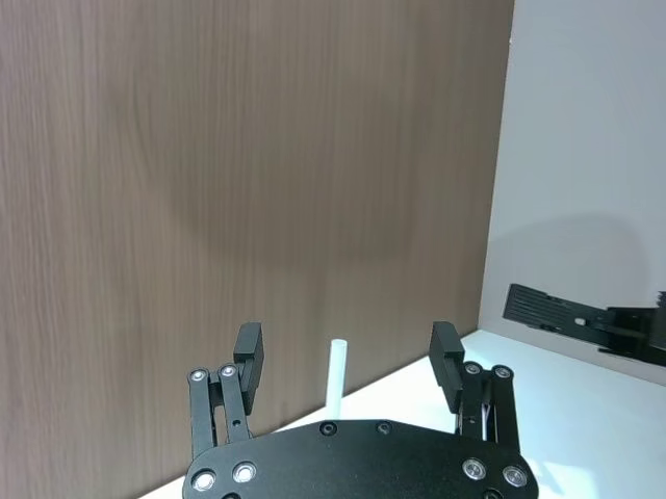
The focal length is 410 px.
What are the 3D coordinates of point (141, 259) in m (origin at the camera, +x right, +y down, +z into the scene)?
(-0.144, 0.006, 0.307)

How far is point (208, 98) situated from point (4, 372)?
237 mm

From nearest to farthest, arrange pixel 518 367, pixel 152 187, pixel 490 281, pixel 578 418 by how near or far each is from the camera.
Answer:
1. pixel 152 187
2. pixel 578 418
3. pixel 518 367
4. pixel 490 281

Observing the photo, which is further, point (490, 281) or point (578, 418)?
point (490, 281)

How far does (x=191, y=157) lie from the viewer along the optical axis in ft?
1.05

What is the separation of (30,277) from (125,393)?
0.12 m

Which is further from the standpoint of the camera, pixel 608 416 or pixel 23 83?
pixel 608 416

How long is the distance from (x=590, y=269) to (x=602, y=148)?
0.18 meters

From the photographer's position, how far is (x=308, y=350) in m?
0.46

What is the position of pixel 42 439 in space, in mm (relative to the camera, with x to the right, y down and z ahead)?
(-207, 134, 291)

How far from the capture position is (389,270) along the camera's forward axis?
1.761 feet

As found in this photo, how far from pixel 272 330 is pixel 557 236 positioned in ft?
1.60

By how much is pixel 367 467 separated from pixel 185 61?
12.02 inches

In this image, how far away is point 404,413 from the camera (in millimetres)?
483

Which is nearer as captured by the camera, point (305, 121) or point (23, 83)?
point (23, 83)

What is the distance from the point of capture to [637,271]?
0.57 m

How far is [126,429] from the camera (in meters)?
0.33

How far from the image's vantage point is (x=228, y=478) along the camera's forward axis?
9.6 cm

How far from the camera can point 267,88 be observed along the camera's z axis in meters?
0.36

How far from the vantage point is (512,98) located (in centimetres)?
67.2

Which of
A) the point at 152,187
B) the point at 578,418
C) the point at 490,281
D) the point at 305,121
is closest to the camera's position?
the point at 152,187

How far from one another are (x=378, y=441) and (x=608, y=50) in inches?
26.54

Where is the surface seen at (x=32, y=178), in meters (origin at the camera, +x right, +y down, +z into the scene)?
(-0.186, -0.045, 0.252)
